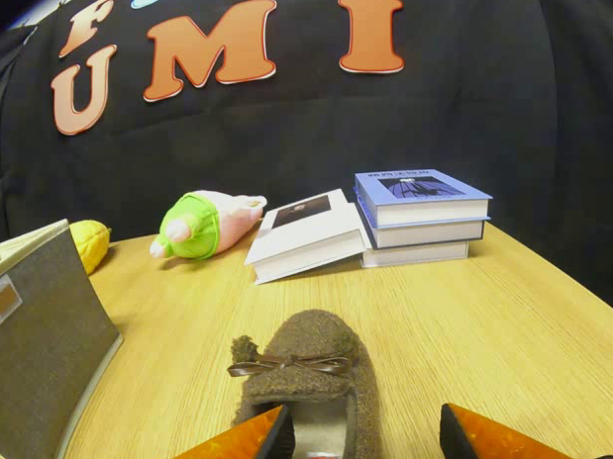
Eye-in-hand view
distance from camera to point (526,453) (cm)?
approx. 6.4 cm
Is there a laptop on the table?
No, there isn't.
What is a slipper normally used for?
Keeping a foot warm indoors
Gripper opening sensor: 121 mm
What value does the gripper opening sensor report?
The gripper opening sensor reports 121 mm.
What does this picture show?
A gripper's orange-tipped fingers reach over a wooden table holding a brown slipper, several books and a plush toy, with orange letters on a black cloth behind.
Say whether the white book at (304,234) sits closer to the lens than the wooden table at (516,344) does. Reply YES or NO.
NO
